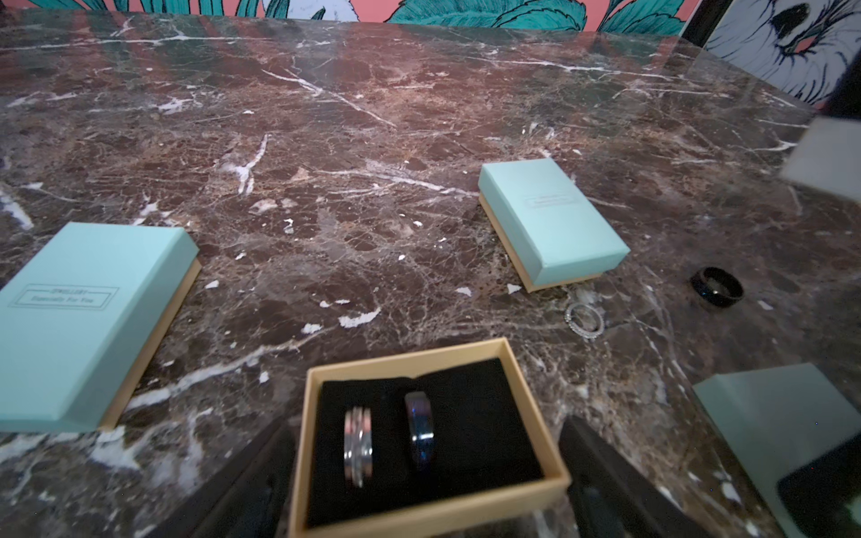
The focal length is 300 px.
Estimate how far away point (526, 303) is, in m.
0.17
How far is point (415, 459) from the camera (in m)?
0.09
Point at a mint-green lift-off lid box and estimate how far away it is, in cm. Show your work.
Location: (85, 301)
Endpoints: (98, 427), (99, 224)
Size in pixels = √((99 - 98)² + (427 - 224)²) = 203 px
Physical size ≈ 8.5 cm
Depth = focal length × physical size / size in pixels = 300 × 8.5 / 203 = 12.6 cm
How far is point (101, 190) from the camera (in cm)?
19.4
